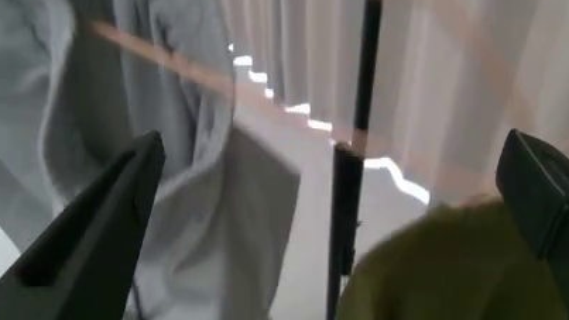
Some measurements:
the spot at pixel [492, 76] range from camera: 121 centimetres
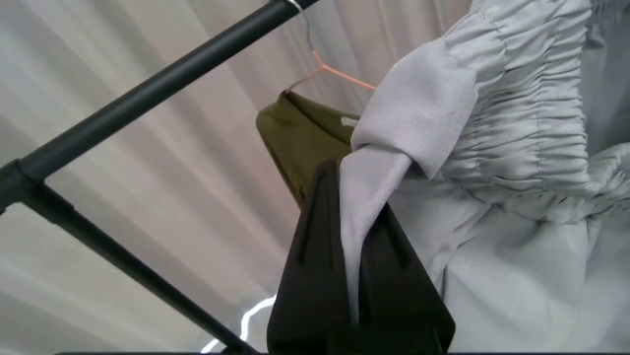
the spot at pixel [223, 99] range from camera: 102 centimetres
